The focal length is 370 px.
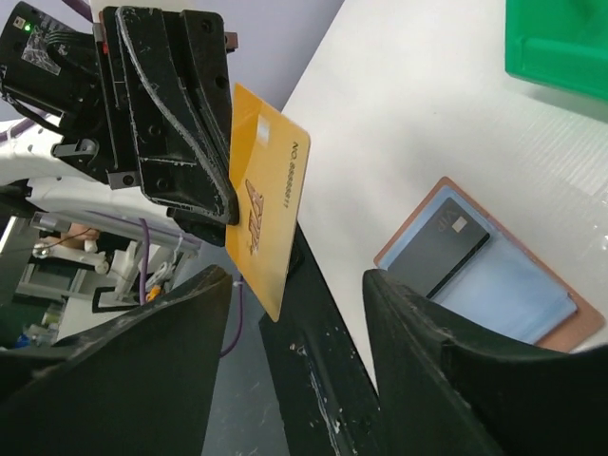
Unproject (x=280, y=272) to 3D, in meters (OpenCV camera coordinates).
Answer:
(-0.008, 0.015, 0.136)

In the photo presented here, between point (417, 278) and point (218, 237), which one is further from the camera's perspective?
point (218, 237)

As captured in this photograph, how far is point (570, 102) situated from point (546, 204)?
7.3 cm

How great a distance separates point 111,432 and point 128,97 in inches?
6.65

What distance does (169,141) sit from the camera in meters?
0.194

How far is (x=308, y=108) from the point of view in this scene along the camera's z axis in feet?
1.921

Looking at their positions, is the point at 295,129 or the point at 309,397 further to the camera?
the point at 309,397

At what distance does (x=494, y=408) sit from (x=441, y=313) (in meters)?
0.039

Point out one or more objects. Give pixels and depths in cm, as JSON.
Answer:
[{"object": "black credit card", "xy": [436, 246], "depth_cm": 30.0}]

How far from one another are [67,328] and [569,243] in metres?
3.060

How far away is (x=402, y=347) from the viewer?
0.091 m

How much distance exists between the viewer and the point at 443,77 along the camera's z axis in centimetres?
35.3

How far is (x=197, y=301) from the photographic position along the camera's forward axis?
0.102 metres

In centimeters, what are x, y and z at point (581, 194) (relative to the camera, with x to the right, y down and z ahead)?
(17.3, -2.3, 23.0)

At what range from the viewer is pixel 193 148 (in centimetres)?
16.6

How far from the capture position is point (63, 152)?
307 mm

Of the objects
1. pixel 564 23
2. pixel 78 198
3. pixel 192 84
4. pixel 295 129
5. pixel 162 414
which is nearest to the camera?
pixel 162 414

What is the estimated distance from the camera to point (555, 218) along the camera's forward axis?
238 millimetres
